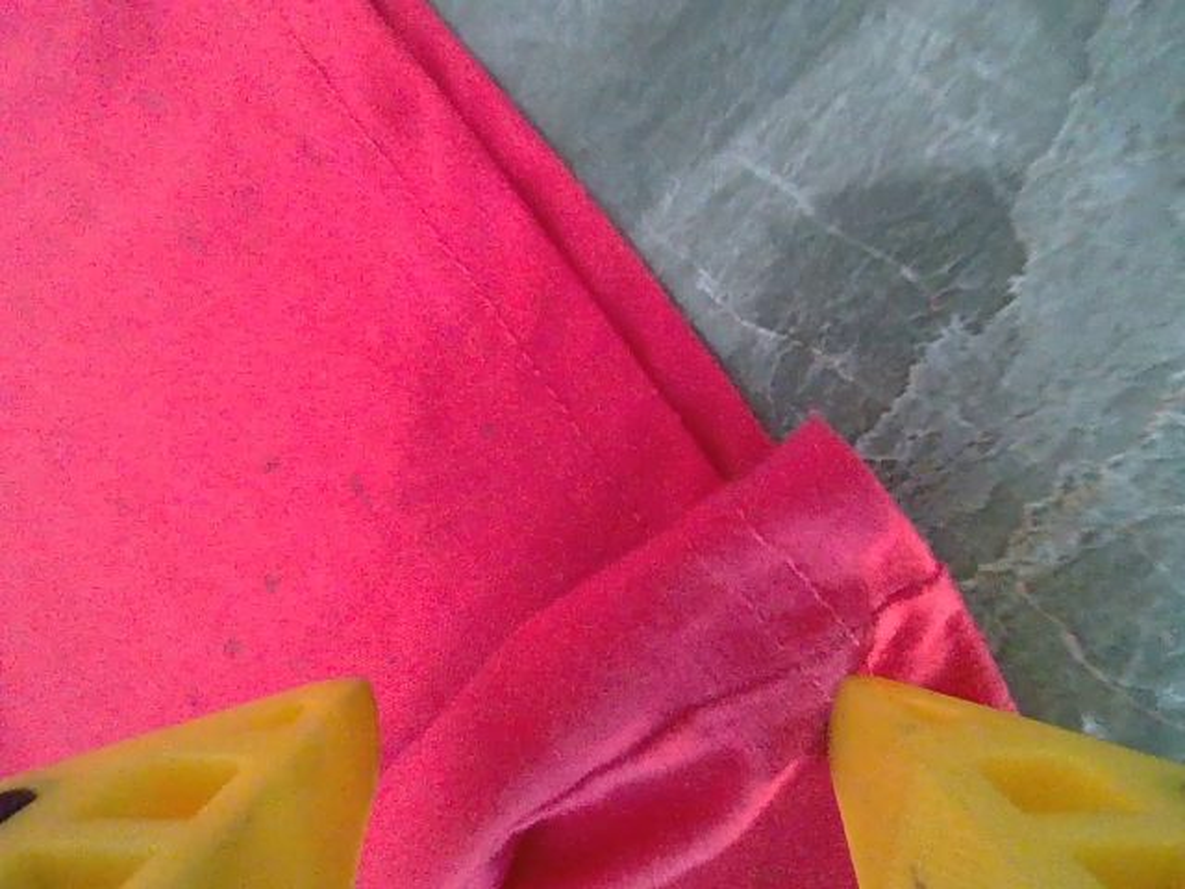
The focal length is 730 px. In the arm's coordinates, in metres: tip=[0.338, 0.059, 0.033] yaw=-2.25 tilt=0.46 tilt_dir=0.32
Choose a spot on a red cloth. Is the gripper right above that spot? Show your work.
Red cloth: pixel (356, 406)
Spot straight below the gripper: (619, 688)
Gap right in the image ≈ -0.047 m
Gap up in the image ≈ 0.035 m
Image right, in the arm's axes = (cos(yaw), sin(yaw)) = (cos(-2.25), sin(-2.25)) = (-0.628, -0.778)
Image up, in the arm's axes = (-sin(yaw), cos(yaw)) = (0.778, -0.628)
Move = gap right * image right + gap up * image up = -0.047 * (-0.628, -0.778) + 0.035 * (0.778, -0.628) = (0.057, 0.015) m
Target = tip + move = (0.338, 0.059) + (0.057, 0.015) = (0.395, 0.074) m
Length of the move = sqrt(0.057^2 + 0.015^2) = 0.059 m
Lined up (within 0.02 m)? 0.059 >= 0.02, so no
